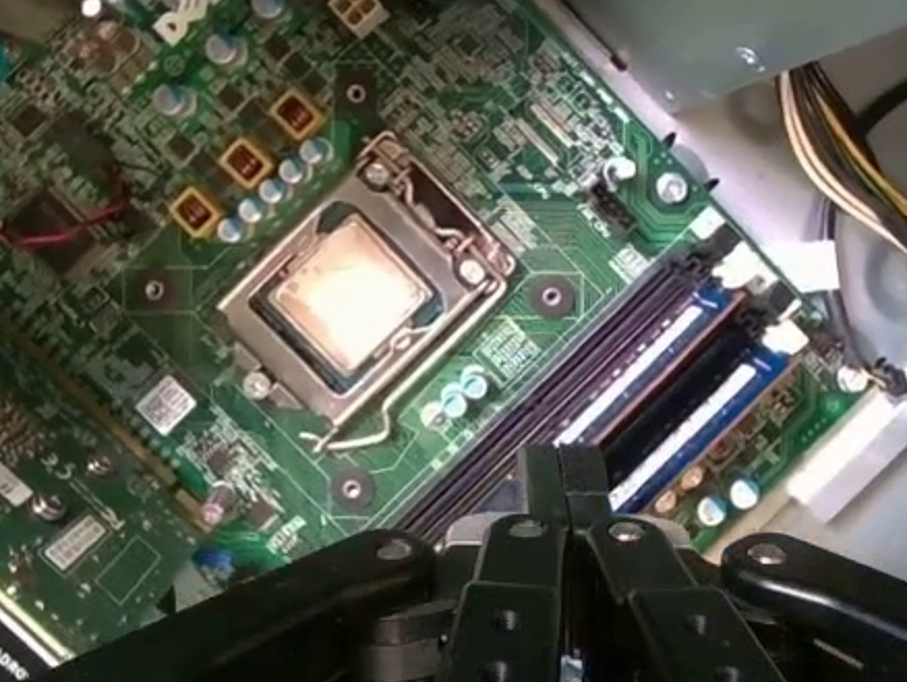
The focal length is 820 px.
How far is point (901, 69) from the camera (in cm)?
23.1
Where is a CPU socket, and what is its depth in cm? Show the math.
Location: (382, 278)
Edge pixels: (276, 381), (457, 199)
Span in pixels = √((457 - 276)² + (381 - 199)²) = 257 px
Actual span ≈ 6.8 cm
Depth = focal length × actual span / span in pixels = 820 × 6.8 / 257 = 21.7 cm
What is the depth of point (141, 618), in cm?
16.9
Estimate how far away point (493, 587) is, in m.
0.095
